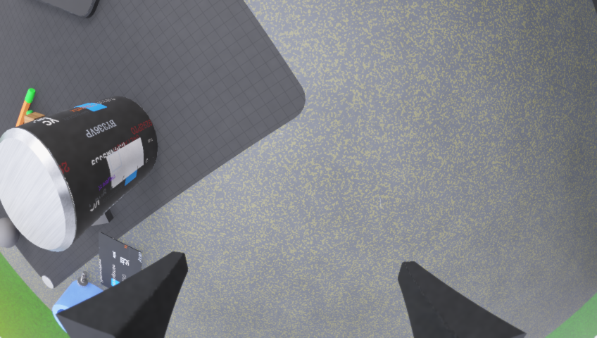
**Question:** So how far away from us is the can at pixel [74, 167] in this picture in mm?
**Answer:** Its depth is about 110 millimeters.

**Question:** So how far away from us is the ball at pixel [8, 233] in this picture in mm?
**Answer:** Its depth is about 216 millimeters.

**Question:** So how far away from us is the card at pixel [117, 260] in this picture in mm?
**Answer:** Its depth is about 250 millimeters.

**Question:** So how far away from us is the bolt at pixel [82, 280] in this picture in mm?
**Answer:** Its depth is about 256 millimeters.

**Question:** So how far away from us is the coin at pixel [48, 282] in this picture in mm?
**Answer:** Its depth is about 273 millimeters.

